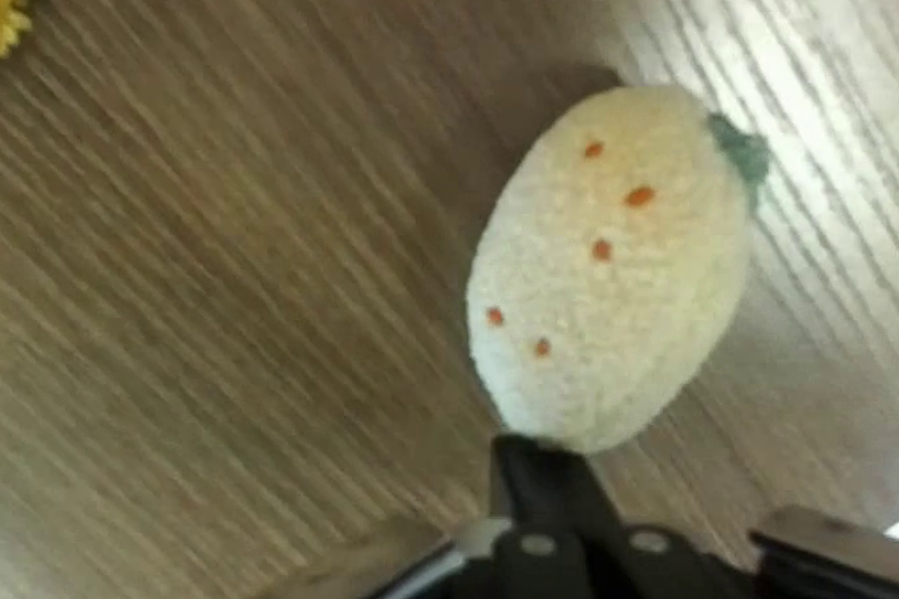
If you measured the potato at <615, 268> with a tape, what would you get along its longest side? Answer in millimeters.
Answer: 57 mm.
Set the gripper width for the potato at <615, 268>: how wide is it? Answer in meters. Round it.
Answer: 0.04 m.
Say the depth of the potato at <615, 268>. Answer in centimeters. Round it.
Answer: 14 cm.
